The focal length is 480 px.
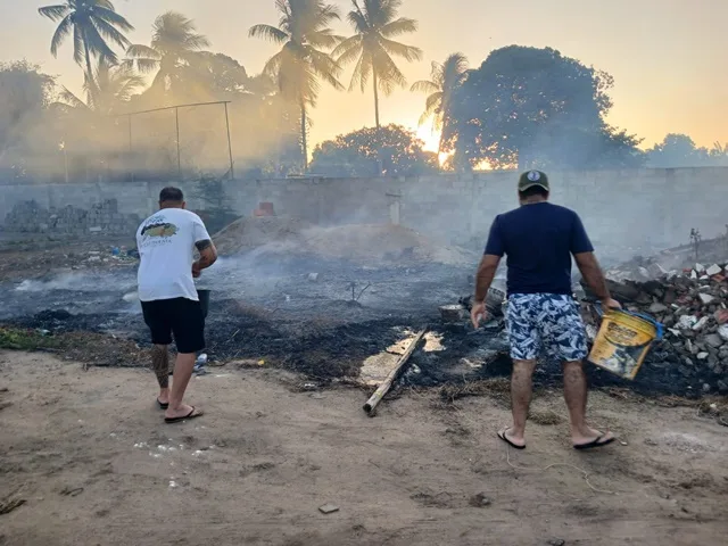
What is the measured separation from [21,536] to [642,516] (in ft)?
10.3

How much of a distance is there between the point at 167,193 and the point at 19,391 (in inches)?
93.9

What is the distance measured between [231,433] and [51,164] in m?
31.0

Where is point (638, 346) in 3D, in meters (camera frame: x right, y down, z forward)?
(1.91, 0.51, 3.32)

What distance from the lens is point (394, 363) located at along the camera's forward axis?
524cm

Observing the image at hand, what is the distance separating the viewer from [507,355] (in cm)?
477

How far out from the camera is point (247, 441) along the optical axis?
337cm

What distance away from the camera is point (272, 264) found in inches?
516

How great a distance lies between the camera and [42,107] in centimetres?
2895

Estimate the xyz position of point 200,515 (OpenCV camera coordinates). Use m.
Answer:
(-0.86, 1.29, 2.54)

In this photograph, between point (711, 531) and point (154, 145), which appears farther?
point (154, 145)

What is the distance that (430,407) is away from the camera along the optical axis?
3.95m

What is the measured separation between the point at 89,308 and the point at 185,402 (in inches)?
212

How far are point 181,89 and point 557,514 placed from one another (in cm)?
3204

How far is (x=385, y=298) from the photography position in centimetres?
877

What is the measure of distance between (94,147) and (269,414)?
2647 centimetres

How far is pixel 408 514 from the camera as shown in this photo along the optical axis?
8.28ft

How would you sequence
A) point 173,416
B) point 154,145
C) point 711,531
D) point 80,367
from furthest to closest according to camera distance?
point 154,145 > point 80,367 > point 173,416 > point 711,531

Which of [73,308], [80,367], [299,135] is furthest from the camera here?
[299,135]

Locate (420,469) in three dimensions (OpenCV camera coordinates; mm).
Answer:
(351, 1223, 2986)

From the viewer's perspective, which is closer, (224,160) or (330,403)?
(330,403)

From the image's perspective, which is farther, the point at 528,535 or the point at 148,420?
the point at 148,420

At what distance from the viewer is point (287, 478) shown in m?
2.90
